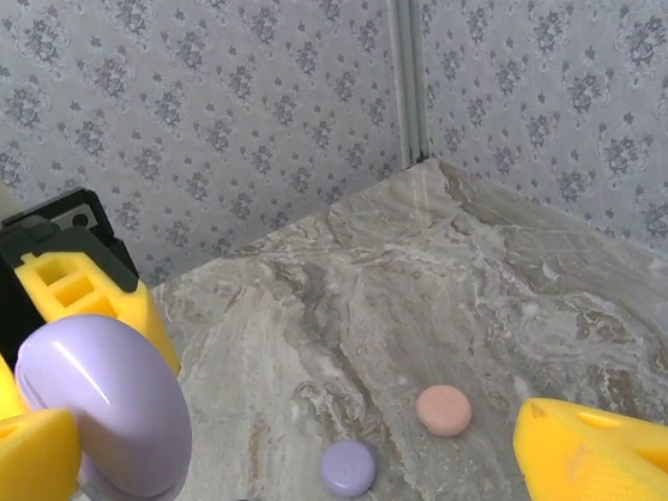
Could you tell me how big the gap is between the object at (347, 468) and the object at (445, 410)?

about 2.3 in

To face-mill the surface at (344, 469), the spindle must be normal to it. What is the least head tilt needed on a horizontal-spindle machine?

about 86°

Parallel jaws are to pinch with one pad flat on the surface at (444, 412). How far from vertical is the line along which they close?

about 7°

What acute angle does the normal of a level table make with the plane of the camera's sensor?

about 36°

